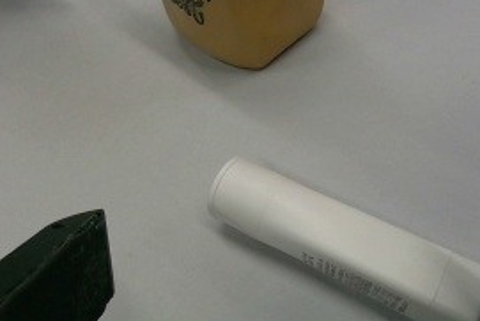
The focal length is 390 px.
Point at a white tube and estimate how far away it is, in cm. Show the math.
Pixel: (395, 268)
Edges: (216, 178), (479, 310)
Span in the image = √((479 - 216)² + (310 - 178)²) = 294 px
True span ≈ 8.6 cm
Distance = focal length × true span / span in the image = 390 × 8.6 / 294 = 11.4 cm
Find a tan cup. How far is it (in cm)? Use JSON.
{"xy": [241, 20], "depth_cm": 16.3}
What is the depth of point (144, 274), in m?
0.140
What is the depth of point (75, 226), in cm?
8.0
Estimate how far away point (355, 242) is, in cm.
11.4
